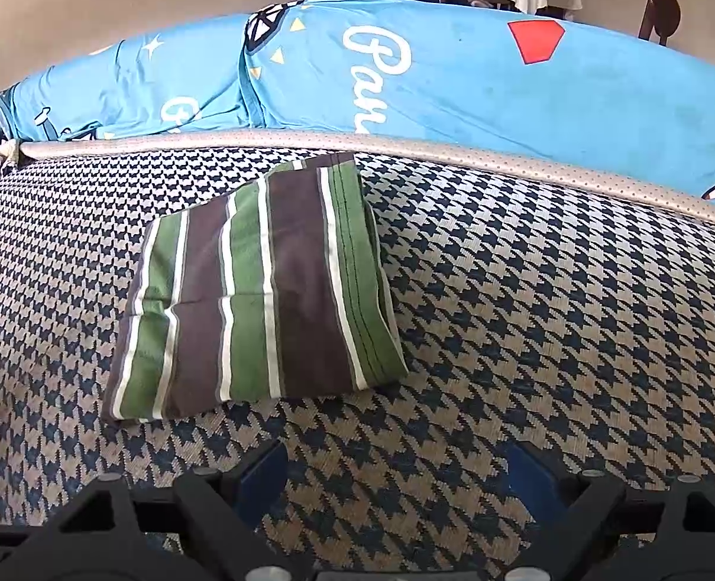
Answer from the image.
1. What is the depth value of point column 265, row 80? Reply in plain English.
I'd say 0.500m.
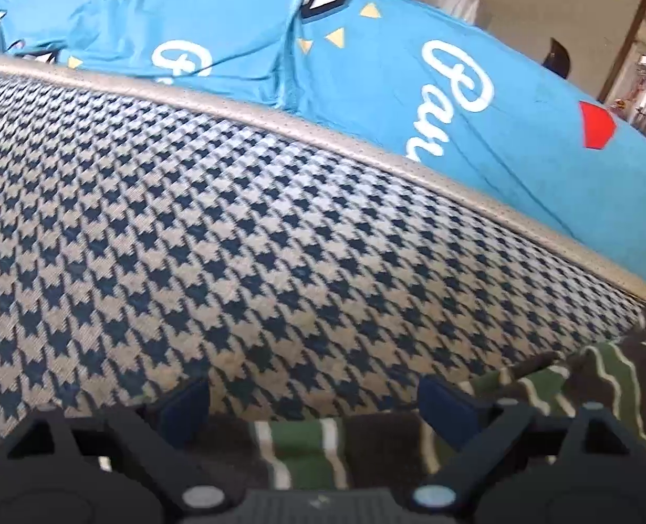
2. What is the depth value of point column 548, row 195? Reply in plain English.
I'd say 0.372m.
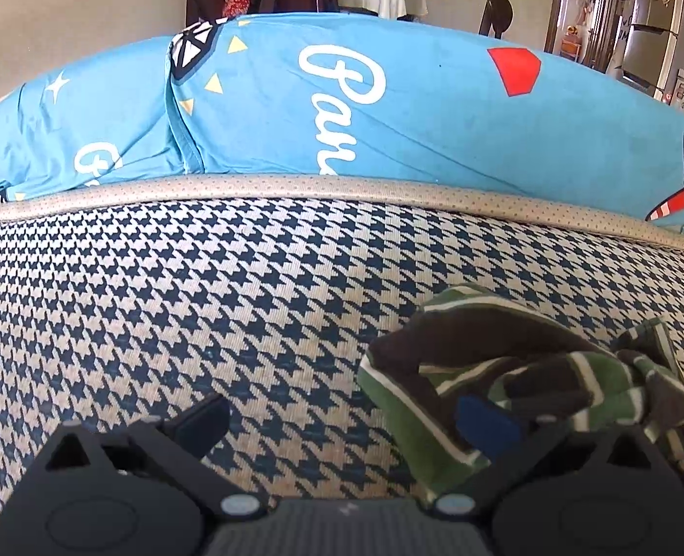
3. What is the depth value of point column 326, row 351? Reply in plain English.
I'd say 0.223m.
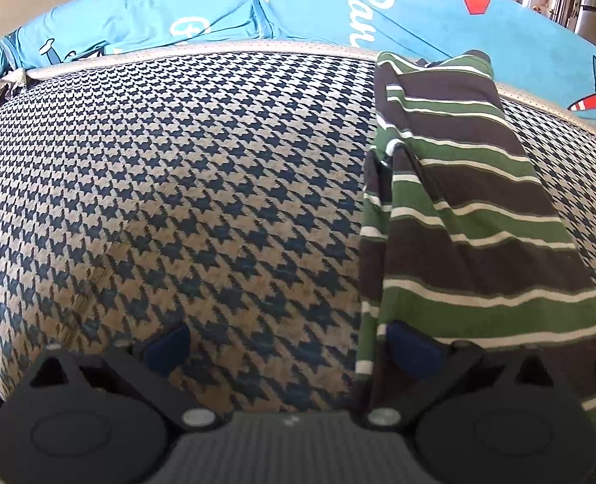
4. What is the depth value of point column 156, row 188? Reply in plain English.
I'd say 0.222m.
